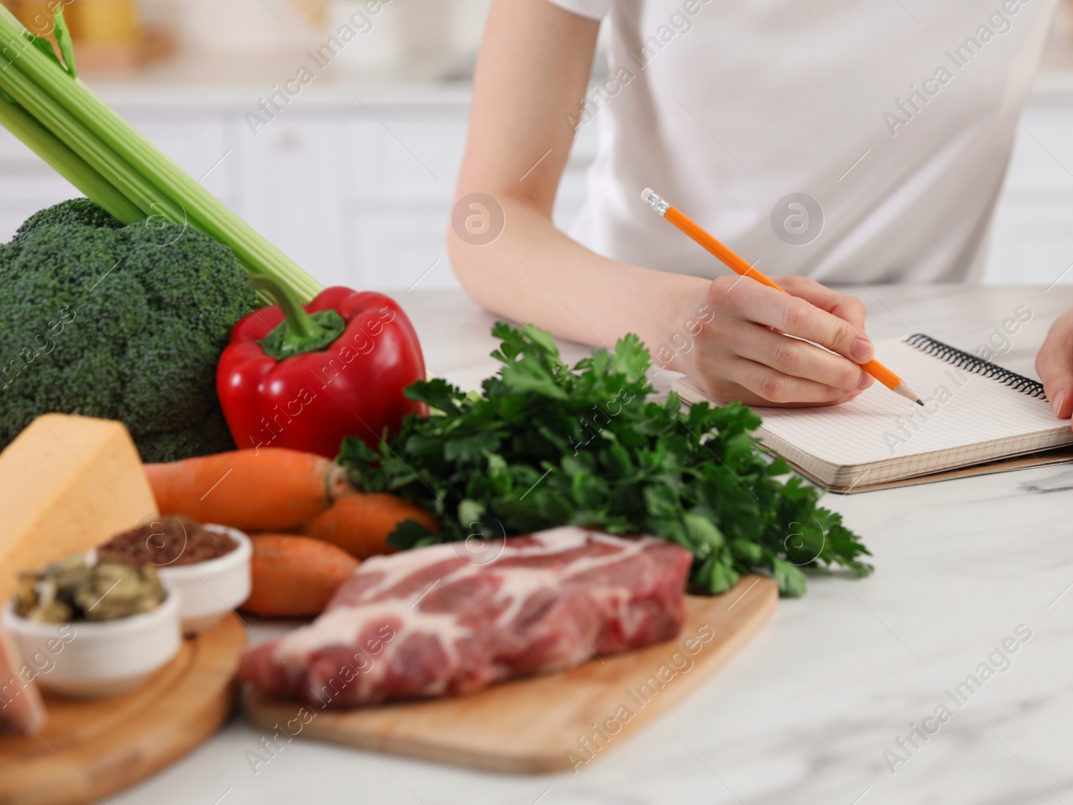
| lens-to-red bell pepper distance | 0.764 m |
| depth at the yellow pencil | 0.877 m |
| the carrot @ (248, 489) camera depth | 0.701 m |
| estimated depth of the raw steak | 0.629 m |
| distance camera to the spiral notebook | 0.830 m |
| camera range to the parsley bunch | 0.702 m |
